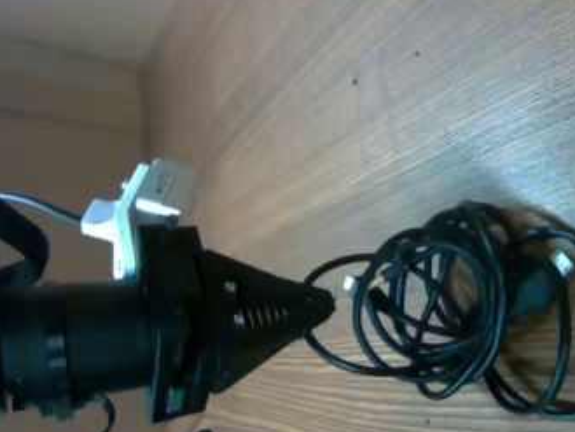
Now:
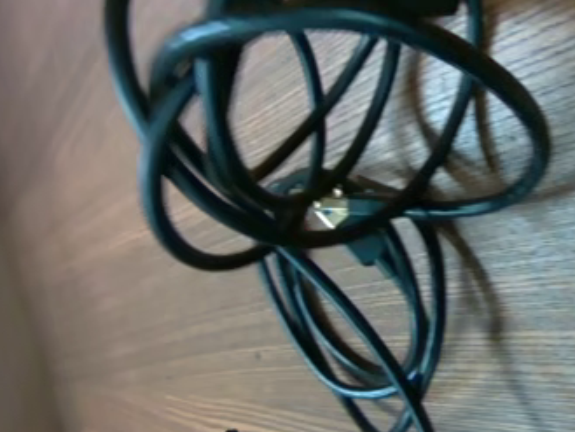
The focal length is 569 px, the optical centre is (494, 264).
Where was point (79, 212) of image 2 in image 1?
[233, 209]
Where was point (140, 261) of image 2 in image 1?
[285, 237]
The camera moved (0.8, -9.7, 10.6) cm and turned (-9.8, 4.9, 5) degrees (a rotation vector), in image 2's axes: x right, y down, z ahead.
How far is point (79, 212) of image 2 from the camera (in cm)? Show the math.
Same point in image 1: (233, 209)
Lens distortion: small
With the camera's turn undone = (233, 209) rotated by (9.8, -4.9, -5) degrees = (154, 131)
Disparity in y = 131 - 212 = -81 px
Pixels from centre = 131 - 264 = -133 px
Depth = (focal length * move down - pixels from centre * move ahead) / disparity = (569 * (-9.7) - (-133) * 10.6) / (-81) = (-5519.3 - (-1409.8)) / (-81) = -4109.5 / (-81) = 50.7 cm
